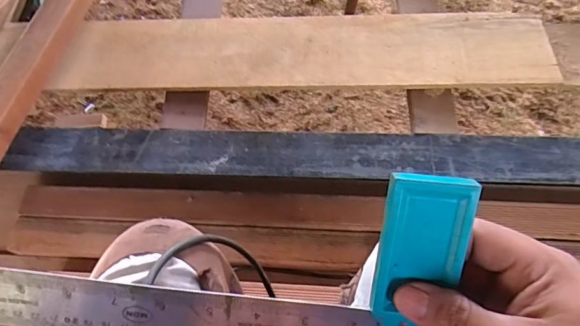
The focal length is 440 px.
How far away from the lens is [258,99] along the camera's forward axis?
2.046 m

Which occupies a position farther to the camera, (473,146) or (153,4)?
(153,4)

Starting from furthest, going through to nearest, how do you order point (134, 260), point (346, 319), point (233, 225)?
point (233, 225) > point (134, 260) > point (346, 319)

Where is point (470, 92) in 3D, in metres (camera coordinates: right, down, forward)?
(0.843, -0.328, 2.033)

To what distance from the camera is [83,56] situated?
95.7 centimetres

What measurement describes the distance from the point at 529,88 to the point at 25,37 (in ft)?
6.702

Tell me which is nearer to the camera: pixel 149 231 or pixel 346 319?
pixel 346 319

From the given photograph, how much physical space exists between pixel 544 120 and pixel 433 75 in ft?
4.511

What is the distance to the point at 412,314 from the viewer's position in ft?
0.692

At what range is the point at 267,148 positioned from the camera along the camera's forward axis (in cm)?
86.0

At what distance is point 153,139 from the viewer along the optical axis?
2.881 feet

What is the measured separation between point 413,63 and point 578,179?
0.381m

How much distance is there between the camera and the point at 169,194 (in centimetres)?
87.6

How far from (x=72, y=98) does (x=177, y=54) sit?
1368mm

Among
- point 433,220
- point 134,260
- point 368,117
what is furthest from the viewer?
point 368,117

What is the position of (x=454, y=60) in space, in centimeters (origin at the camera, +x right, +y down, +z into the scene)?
(34.7, -21.6, 91.9)

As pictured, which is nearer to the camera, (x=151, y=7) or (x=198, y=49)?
(x=198, y=49)

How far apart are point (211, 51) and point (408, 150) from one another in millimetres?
470

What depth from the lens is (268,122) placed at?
1967 millimetres

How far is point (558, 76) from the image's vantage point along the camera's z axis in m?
0.887

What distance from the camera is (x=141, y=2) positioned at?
238.1 cm

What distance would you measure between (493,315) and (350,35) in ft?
2.723

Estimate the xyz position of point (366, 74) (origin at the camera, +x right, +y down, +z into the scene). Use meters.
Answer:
(0.159, -0.184, 0.902)
